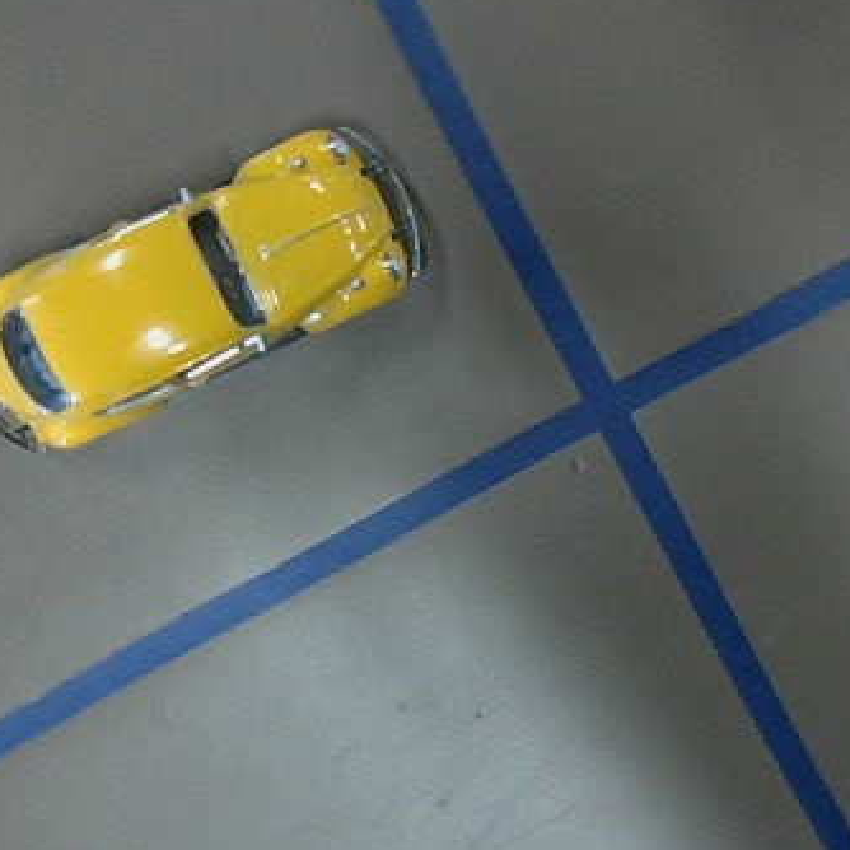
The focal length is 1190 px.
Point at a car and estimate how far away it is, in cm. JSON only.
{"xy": [77, 344], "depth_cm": 31.2}
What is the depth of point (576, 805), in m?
0.372
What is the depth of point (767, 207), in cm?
33.5
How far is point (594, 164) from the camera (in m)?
0.330
